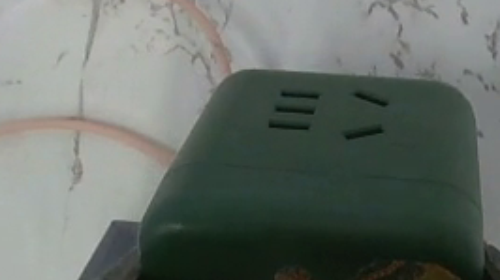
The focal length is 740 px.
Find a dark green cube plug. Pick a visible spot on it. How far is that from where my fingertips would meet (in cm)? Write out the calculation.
Where the fingertips would meet: pixel (315, 264), depth ≈ 14.9 cm
Dark green cube plug: pixel (314, 224), depth ≈ 11.4 cm
Forward = object depth - fingertip depth = 11.4 - 14.9 = -3.5 cm
Right of the fingertips ≈ 0.0 cm
Down from the fingertips ≈ -1.1 cm
Total distance = sqrt(forward^2 + right^2 + down^2) = sqrt((-3.5)^2 + 0.0^2 + (-1.1)^2) = 3.7 cm
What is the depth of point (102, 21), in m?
0.217
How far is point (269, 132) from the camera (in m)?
0.138
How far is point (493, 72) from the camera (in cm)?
18.9
